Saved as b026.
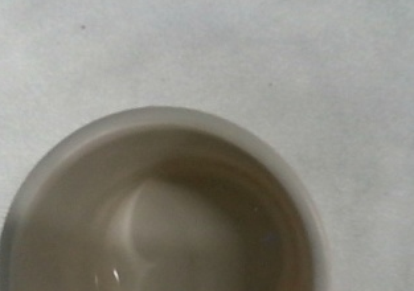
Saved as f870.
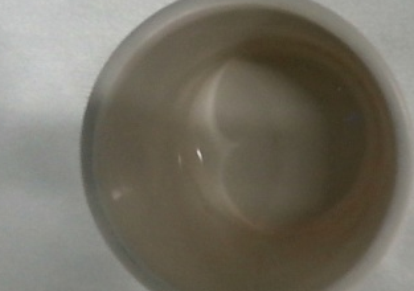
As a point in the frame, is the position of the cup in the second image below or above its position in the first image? above
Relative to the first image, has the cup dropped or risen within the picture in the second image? risen
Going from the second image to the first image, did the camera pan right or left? right
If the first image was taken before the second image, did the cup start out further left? yes
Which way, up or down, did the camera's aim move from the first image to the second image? down
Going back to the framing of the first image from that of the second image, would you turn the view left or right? right
